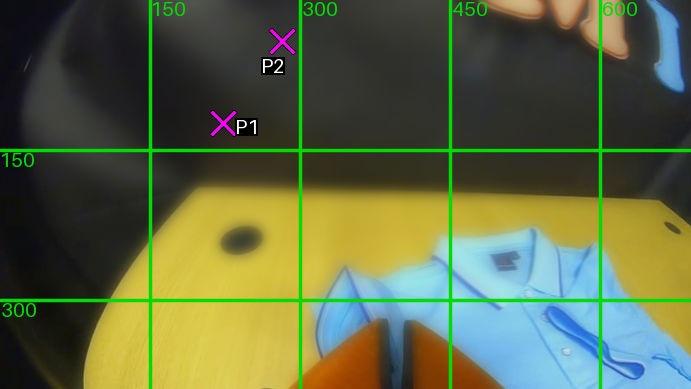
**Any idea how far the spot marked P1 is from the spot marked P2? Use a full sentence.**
The segment joining the spot marked P1 and the spot marked P2 has a length of 14.8 centimeters.

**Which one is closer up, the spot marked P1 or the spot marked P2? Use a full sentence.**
Of the spot marked P1 and the spot marked P2, the shallower in depth is the spot marked P2.

